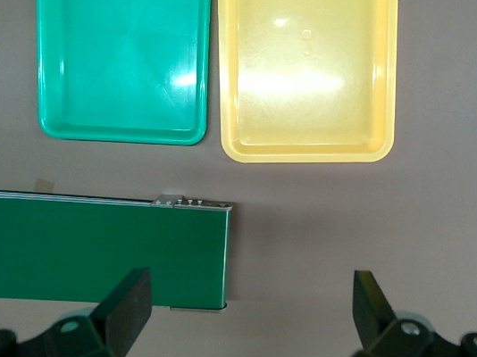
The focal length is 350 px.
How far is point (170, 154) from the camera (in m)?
0.553
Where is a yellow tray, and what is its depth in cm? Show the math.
Position in the image: (308, 4)
Edge pixels: (220, 49), (396, 49)
Span in the image = 396 − 220 = 176 px
Real span ≈ 26.3 cm
Distance from the camera = focal length × real span ÷ span in the image = 350 × 26.3 ÷ 176 = 52.3 cm
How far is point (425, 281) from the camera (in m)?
0.584
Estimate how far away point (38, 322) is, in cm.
57.6
